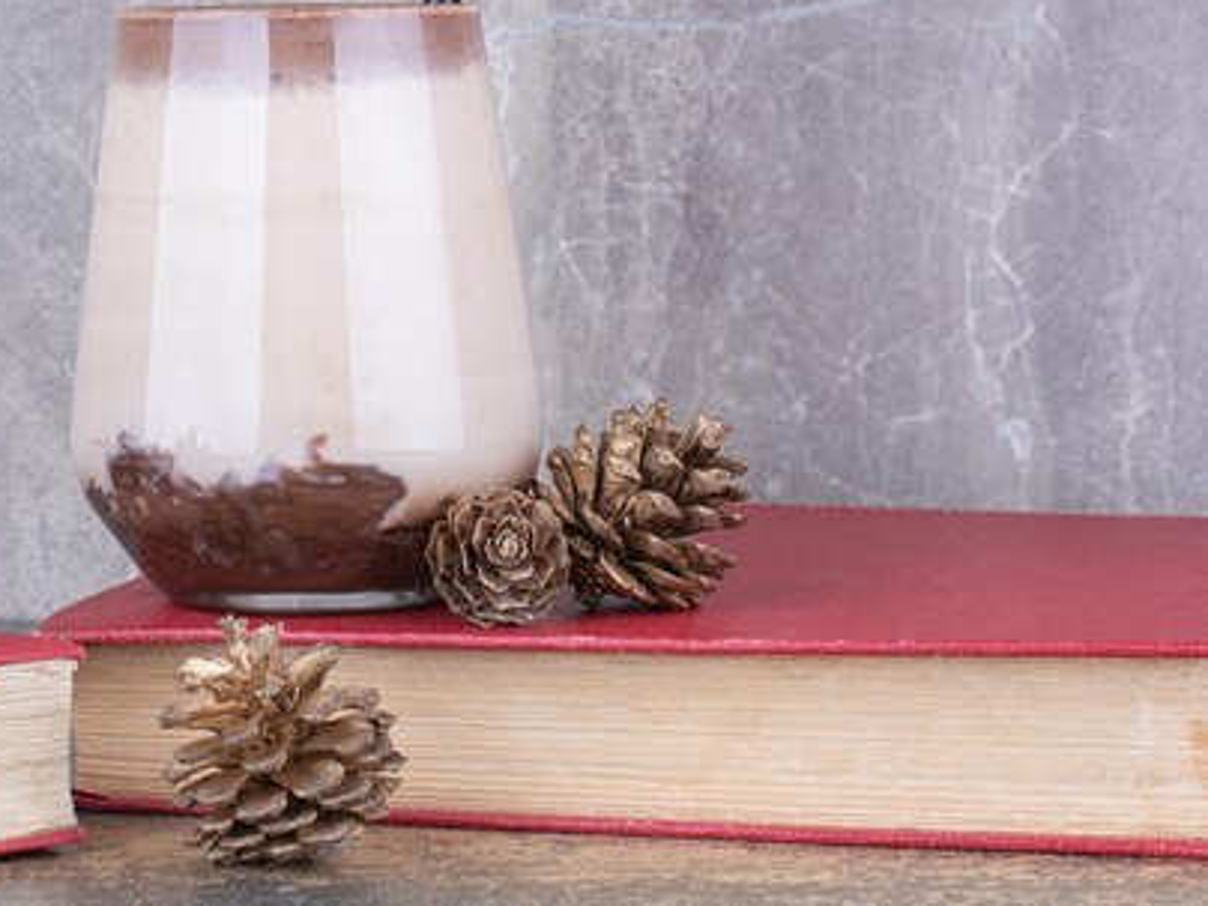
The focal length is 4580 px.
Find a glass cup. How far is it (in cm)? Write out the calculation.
Pixel: (300, 300)
Opposite edges: (282, 611), (318, 7)
Size in the image = sqrt((318 - 282)^2 + (611 - 7)^2) = 605 px
True size ≈ 10.9 cm
Distance from the camera = focal length * true size / size in the image = 4580 * 10.9 / 605 = 82.5 cm
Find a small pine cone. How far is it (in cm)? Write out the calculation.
Pixel: (279, 752)
Opposite edges: (207, 659), (345, 844)
Size in the image = sqrt((345 - 207)^2 + (844 - 659)^2) = 231 px
True size ≈ 3.9 cm
Distance from the camera = focal length * true size / size in the image = 4580 * 3.9 / 231 = 77.3 cm
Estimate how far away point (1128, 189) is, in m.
0.984
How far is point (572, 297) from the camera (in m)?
1.005
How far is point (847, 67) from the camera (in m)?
0.992
